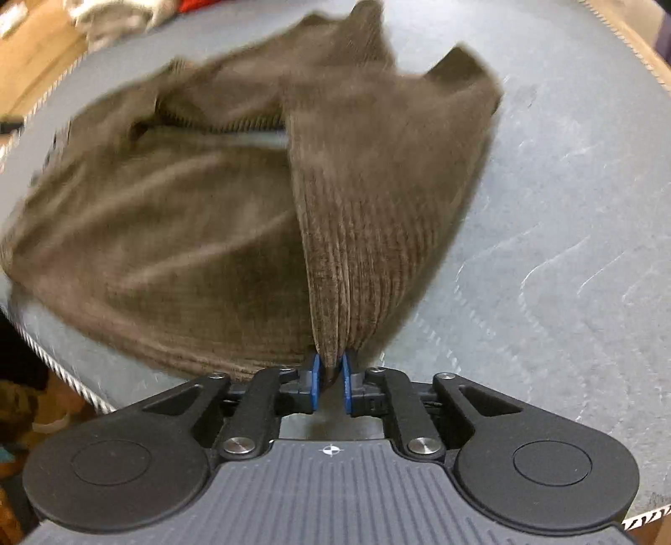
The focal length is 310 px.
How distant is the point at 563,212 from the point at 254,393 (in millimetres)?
336

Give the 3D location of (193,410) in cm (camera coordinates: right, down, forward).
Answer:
(-3.7, 3.3, 7.0)

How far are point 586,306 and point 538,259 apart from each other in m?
0.069

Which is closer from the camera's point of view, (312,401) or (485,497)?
(485,497)

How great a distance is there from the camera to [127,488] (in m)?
0.038

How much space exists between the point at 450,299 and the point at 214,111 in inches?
12.60

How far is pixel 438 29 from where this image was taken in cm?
42.9

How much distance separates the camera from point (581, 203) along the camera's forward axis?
25.9 centimetres

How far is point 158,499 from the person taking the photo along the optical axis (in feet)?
0.123

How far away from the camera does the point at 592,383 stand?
19.7 cm

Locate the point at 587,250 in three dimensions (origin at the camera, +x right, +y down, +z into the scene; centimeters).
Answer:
(25.8, -3.3, 24.1)

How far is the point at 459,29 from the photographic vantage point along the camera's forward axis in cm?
42.7

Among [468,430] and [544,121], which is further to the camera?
[544,121]

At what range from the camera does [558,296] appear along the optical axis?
23.2 cm

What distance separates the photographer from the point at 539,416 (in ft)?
0.201

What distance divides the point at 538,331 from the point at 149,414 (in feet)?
0.903

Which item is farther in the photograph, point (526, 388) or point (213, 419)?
point (526, 388)
